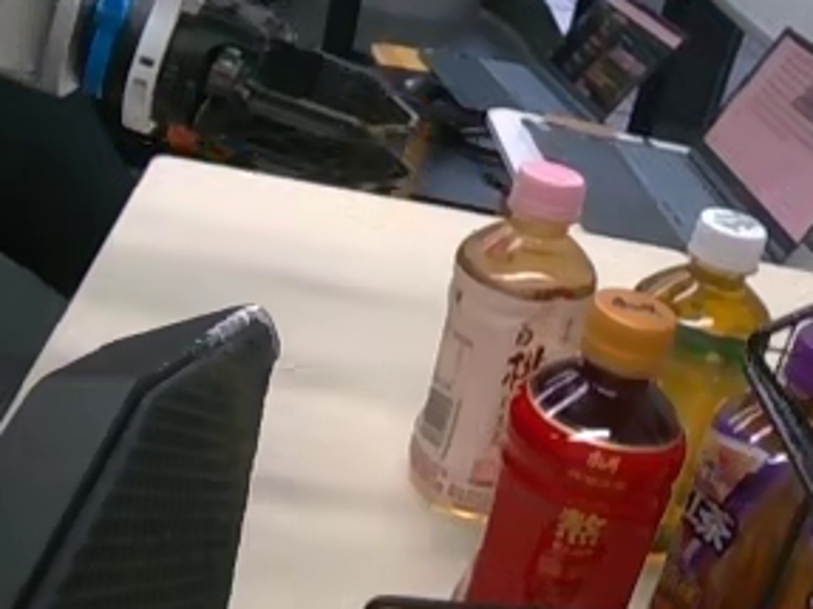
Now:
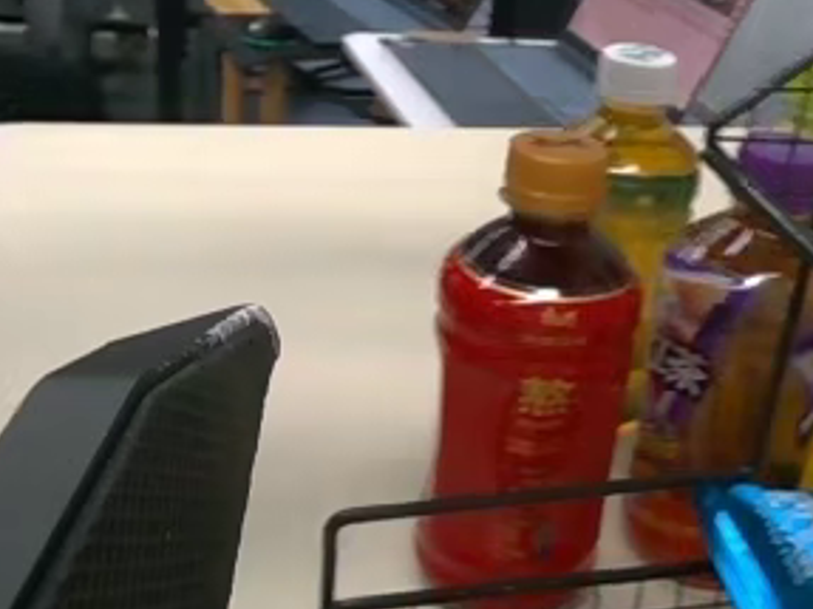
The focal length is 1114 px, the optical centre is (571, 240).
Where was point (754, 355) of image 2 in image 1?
[775, 526]
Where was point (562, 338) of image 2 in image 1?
[603, 480]
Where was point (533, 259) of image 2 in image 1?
[592, 404]
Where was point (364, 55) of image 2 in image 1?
[503, 132]
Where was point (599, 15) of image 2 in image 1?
[734, 134]
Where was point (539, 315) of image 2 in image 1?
[587, 456]
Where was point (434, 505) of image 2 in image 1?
[463, 608]
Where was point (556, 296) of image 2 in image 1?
[606, 440]
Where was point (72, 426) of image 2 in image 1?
on the gripper
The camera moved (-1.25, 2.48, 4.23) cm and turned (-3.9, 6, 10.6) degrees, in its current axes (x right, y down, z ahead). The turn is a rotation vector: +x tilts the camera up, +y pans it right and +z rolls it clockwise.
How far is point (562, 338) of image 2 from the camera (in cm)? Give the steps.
Same point in image 1: (603, 480)
Lens distortion: small
Without the rotation = (603, 480) rotated by (3.9, -6, -10.6) degrees = (523, 403)
Shift in y = 403 - 338 = 65 px
Pixels from centre = 403 - 240 = 163 px
Depth = (focal length * move down - pixels from centre * move ahead) / shift = (1114 * 2.48 - 163 * 4.23) / 65 = (2762.72 - 689.49) / 65 = 2073.23 / 65 = 31.9 cm
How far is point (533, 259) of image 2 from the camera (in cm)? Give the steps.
Same point in image 1: (592, 404)
Lens distortion: small
Without the rotation = (592, 404) rotated by (3.9, -6, -10.6) degrees = (499, 332)
Shift in y = 332 - 259 = 73 px
Pixels from centre = 332 - 240 = 92 px
Depth = (focal length * move down - pixels from centre * move ahead) / shift = (1114 * 2.48 - 92 * 4.23) / 73 = (2762.72 - 389.16) / 73 = 2373.56 / 73 = 32.5 cm
